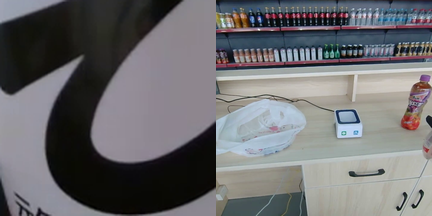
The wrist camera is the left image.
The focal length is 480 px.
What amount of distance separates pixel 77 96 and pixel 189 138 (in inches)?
0.61

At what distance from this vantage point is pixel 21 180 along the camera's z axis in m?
0.076

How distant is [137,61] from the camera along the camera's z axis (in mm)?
58

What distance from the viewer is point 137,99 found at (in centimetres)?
6.0

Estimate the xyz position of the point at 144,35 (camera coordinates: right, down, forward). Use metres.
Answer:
(0.004, -0.008, 0.056)

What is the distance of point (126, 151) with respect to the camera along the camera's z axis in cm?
6.4

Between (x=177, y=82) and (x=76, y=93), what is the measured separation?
0.043 feet

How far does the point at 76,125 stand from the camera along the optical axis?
6.4cm

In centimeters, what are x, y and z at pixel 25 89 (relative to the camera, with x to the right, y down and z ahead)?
(-1.1, -0.3, 6.5)

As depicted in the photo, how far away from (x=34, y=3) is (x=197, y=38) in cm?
2.0

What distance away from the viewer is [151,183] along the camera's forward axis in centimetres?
6.6

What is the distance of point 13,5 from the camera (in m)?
0.059

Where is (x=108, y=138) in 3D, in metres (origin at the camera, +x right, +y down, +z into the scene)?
(0.000, 0.004, 0.064)

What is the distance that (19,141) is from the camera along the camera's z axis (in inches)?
2.78

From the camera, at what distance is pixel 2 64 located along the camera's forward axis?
0.212 ft

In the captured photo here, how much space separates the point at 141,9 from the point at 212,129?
0.018 meters
